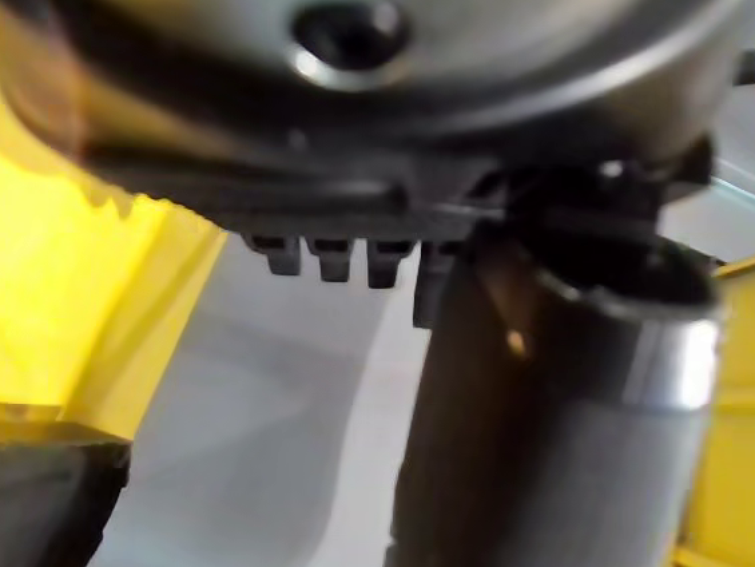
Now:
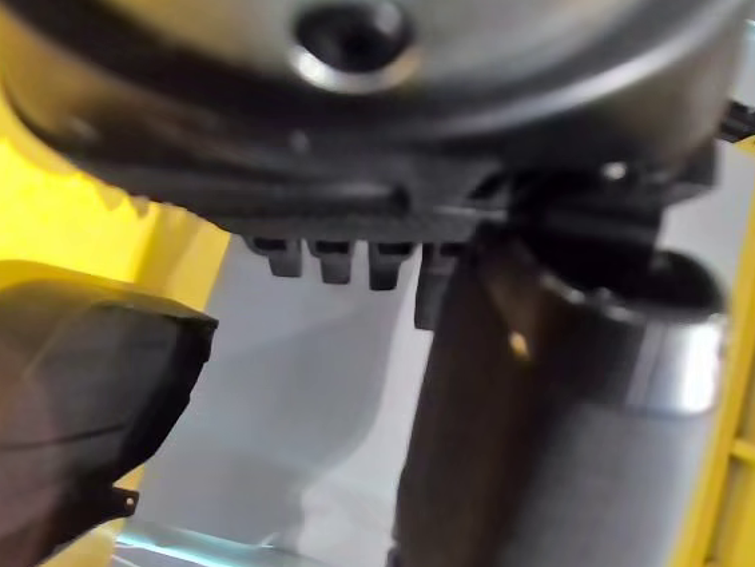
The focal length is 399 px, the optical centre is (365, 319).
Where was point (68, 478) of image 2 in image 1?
out of view
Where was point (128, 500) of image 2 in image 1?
out of view
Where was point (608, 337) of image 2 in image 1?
on the gripper
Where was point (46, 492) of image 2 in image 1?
out of view
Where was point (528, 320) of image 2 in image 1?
on the gripper
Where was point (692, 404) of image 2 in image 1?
on the gripper
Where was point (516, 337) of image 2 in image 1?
on the gripper
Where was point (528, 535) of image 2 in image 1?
on the gripper
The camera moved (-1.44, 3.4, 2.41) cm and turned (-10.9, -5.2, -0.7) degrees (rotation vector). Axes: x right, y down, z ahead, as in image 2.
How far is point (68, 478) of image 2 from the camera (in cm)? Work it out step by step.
In image 1: out of view, so can't triangulate
Estimated depth ≈ 21.5 cm
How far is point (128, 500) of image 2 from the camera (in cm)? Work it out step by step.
In image 1: out of view, so can't triangulate
Estimated depth ≈ 26.5 cm
